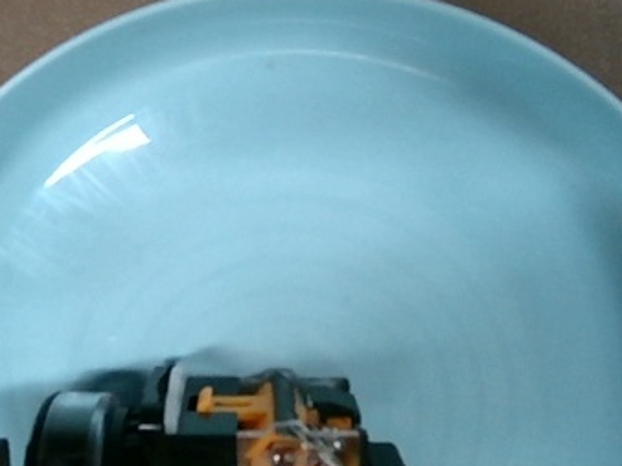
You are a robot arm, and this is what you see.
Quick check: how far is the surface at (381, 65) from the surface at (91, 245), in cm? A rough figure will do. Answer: Best guess: 7 centimetres.
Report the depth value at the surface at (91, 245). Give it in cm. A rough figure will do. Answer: Its depth is about 15 centimetres.
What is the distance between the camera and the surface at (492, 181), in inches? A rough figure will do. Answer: Depth: 6 inches.
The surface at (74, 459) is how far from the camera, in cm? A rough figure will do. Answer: I'd say 13 centimetres.
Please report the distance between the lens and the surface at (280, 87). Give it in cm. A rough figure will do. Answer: 14 centimetres, roughly.
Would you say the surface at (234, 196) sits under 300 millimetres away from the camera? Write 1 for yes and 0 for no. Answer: 1
